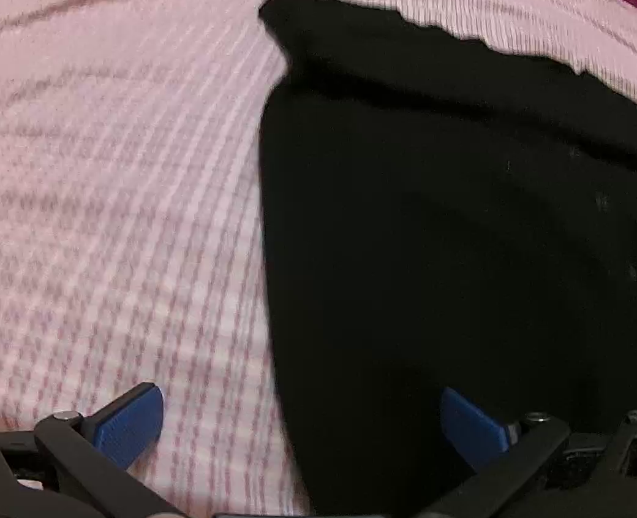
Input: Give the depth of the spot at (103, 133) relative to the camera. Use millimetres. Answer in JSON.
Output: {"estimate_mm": 220}
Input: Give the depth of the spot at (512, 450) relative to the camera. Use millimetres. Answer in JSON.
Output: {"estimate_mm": 81}
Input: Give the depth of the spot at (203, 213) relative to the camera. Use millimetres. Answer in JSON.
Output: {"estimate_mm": 196}
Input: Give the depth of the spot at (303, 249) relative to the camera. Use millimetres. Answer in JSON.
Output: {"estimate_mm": 189}
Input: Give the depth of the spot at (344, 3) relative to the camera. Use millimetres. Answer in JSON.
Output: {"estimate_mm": 388}
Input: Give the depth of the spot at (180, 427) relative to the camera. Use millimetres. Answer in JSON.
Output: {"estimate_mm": 138}
